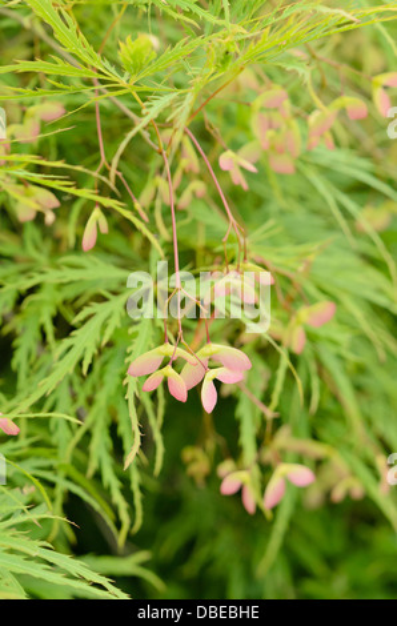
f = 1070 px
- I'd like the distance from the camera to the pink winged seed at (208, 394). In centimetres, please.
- 41.7 centimetres, roughly.
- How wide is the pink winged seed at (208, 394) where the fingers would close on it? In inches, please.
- I'd say 0.2 inches.
